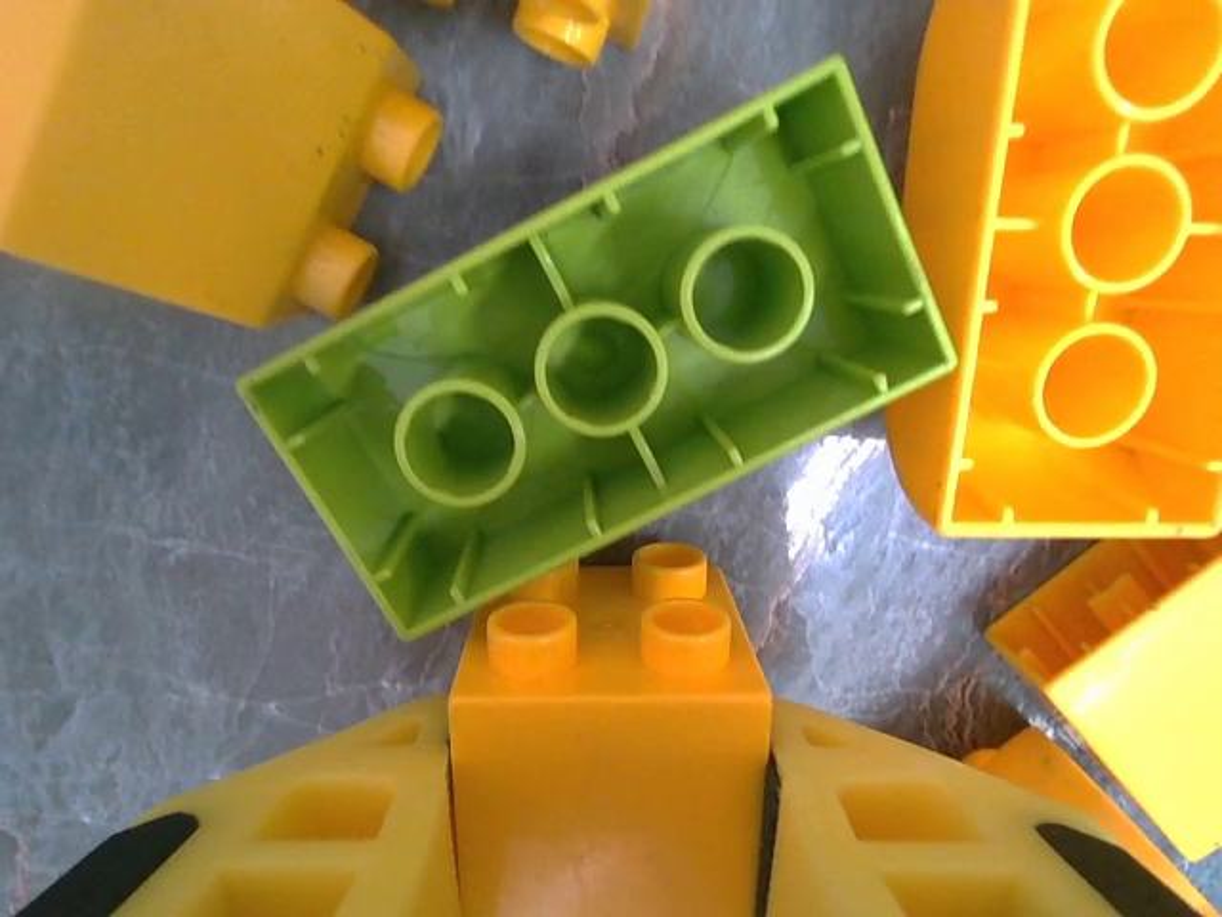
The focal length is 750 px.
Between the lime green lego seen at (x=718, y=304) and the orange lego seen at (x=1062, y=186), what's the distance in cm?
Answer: 3.6 cm
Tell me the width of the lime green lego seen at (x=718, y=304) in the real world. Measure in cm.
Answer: 3.1 cm
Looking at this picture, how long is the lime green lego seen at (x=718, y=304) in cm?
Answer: 6.3 cm
